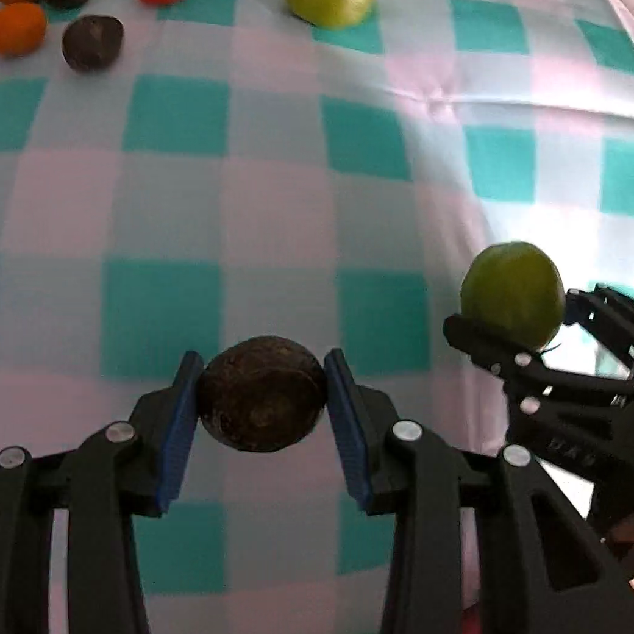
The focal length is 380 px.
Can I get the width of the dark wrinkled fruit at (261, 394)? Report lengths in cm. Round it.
4 centimetres
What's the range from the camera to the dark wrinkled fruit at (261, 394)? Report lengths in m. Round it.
0.10 metres
